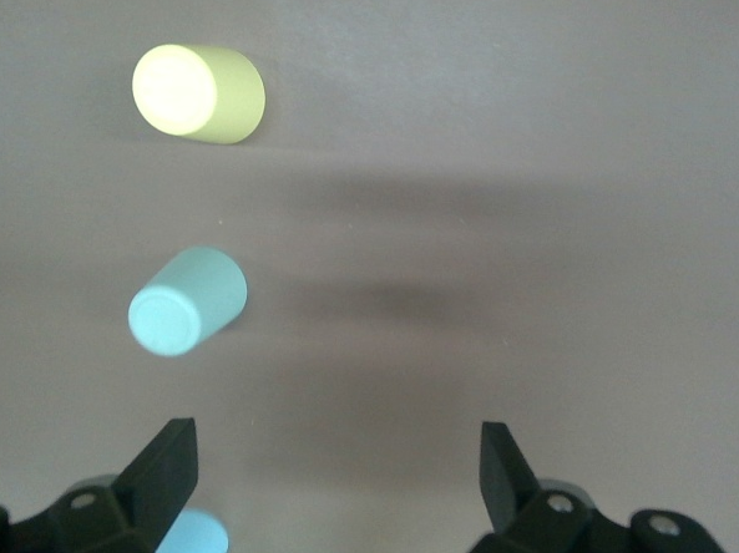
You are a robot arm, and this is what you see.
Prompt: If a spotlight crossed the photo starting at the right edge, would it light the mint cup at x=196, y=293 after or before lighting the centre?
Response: After

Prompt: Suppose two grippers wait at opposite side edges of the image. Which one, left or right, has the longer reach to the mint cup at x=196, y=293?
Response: Right

